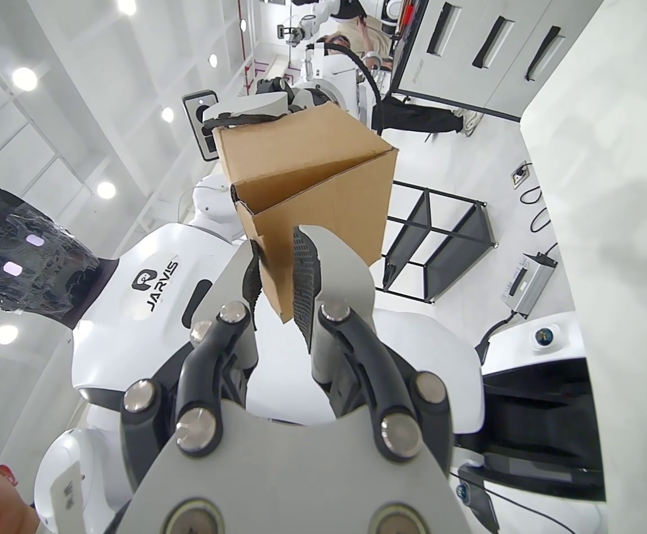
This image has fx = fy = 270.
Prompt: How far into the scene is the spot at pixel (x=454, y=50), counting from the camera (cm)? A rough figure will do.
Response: Around 70 cm

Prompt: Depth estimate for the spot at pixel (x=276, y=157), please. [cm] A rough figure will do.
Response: Around 15 cm

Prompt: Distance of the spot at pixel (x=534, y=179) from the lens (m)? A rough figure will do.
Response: Around 1.41 m

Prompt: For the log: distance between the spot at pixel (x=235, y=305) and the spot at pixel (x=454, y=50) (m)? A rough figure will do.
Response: Around 0.94 m

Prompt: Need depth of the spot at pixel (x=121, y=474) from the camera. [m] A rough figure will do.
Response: Around 0.32 m

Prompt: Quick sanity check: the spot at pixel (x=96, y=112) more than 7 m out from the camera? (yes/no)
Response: No

